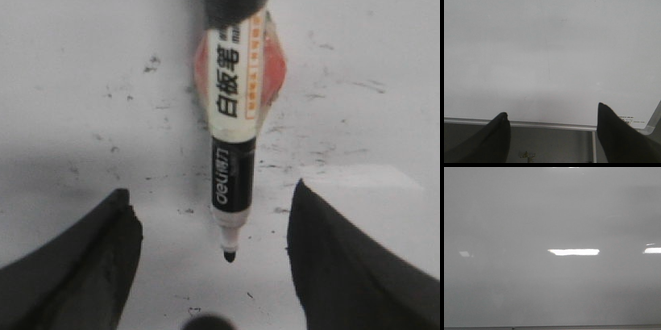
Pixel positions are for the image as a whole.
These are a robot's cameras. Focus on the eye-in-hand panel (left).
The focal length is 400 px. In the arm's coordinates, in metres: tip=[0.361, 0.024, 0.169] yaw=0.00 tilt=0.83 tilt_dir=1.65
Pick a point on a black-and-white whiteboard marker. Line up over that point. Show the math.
Black-and-white whiteboard marker: at (232, 112)
Going straight down, the gripper lands at: (221, 276)
Offset right in the image ≈ 0.006 m
Offset up in the image ≈ 0.033 m
Image right, in the arm's axes = (cos(yaw), sin(yaw)) = (cos(0.00), sin(0.00)) = (1.000, 0.000)
Image up, in the arm's axes = (-sin(yaw), cos(yaw)) = (0.000, 1.000)
Move = offset right * image right + offset up * image up = 0.006 * (1.000, 0.000) + 0.033 * (0.000, 1.000) = (0.006, 0.033) m
Target = tip + move = (0.361, 0.024) + (0.006, 0.033) = (0.367, 0.057) m
Distance to move = sqrt(0.006^2 + 0.033^2) = 0.034 m
Lined up before moving (within 0.02 m)? 0.034 >= 0.02, so no
